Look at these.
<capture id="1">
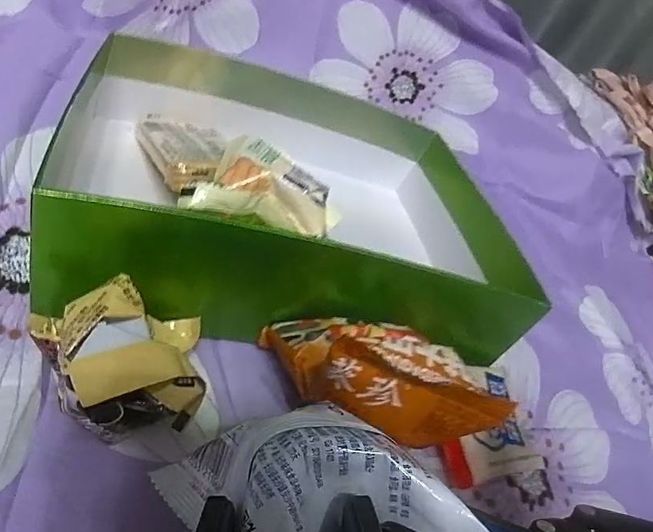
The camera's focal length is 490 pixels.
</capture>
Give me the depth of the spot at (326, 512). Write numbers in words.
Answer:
eleven centimetres
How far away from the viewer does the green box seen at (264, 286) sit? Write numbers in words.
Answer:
twenty-one centimetres
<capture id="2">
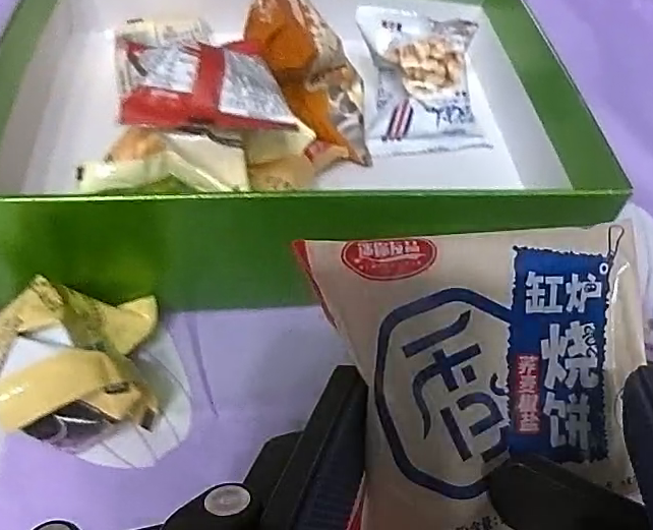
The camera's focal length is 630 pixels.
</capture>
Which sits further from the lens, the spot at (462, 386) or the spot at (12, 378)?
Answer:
the spot at (12, 378)
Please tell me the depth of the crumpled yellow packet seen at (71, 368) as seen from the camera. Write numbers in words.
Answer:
nineteen centimetres
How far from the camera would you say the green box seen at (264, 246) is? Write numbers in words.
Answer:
twenty-three centimetres
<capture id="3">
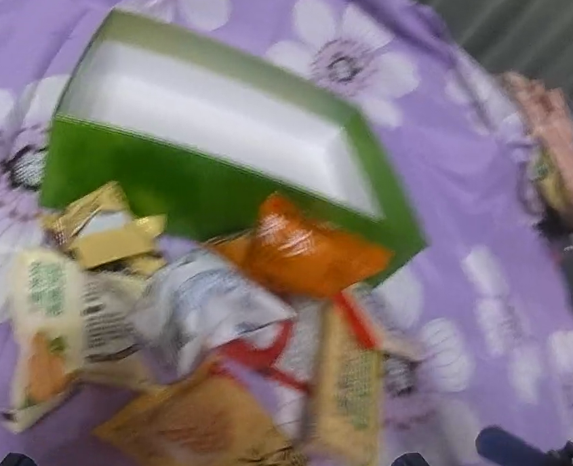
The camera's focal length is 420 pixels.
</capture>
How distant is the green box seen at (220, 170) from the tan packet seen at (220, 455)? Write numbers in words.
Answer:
fifteen centimetres
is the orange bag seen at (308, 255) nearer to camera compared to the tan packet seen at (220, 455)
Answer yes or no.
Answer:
no
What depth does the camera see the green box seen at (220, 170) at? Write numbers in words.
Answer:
twenty-three centimetres
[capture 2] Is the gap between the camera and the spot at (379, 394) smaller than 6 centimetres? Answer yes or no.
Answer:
no
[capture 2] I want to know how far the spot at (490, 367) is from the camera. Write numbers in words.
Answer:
twelve centimetres
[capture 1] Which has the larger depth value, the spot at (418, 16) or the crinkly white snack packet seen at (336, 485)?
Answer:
the spot at (418, 16)
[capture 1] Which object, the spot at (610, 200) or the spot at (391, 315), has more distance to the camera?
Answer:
the spot at (610, 200)
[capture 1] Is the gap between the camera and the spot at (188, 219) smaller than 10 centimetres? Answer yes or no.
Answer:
no
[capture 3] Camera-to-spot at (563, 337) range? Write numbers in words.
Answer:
sixty-eight centimetres
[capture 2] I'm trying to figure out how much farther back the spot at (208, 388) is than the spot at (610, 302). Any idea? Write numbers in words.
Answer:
eleven centimetres
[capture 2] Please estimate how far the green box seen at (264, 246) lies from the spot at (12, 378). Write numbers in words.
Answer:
ten centimetres
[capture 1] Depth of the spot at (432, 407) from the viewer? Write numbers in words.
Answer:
seventeen centimetres
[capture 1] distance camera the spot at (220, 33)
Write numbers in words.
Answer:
fifty-two centimetres
